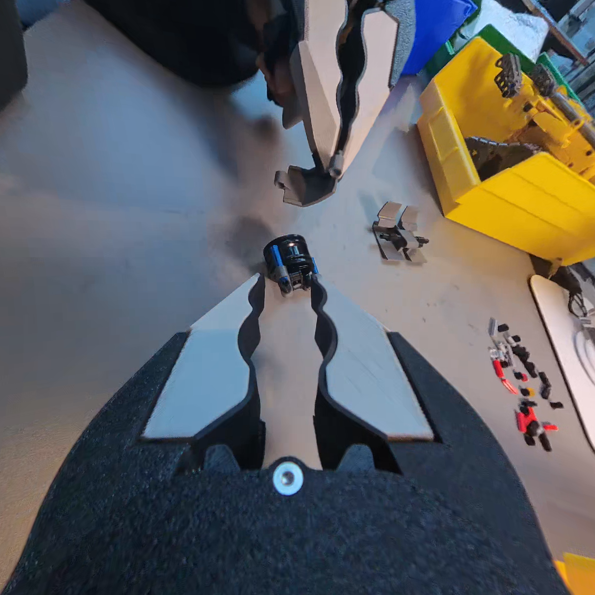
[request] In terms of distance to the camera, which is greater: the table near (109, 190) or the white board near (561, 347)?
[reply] the white board
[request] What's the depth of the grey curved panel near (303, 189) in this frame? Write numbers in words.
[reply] seventeen centimetres
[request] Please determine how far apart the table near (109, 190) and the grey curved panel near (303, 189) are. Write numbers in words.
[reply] twelve centimetres
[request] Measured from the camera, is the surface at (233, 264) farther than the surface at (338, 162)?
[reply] yes
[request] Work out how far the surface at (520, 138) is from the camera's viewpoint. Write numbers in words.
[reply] thirty-five centimetres
